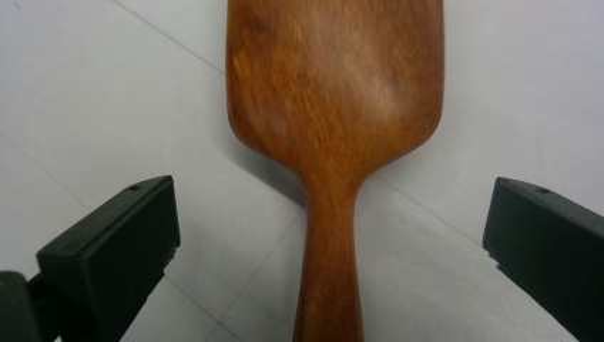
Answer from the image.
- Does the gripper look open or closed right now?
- The gripper is open, with its two jaws spread apart.
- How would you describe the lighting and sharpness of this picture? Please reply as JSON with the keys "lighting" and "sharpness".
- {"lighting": "dim and soft", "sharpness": "slightly soft and grainy"}
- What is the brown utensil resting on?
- It is resting on a pale surface marked with thin lines.
- Could you estimate how far the handle at pixel column 329, row 278 is from the camera? Report lengths in cm.
- roughly 9.4 centimetres
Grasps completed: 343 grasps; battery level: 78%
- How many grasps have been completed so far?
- So far, 343 grasps have been completed.
- What's the depth of the spot at pixel column 393, row 181 in this frame? Report lengths in cm.
- roughly 14.0 centimetres
- What depth would a depth sensor at the camera report for the spot at pixel column 522, row 34? Report lengths in cm.
- roughly 15.1 centimetres
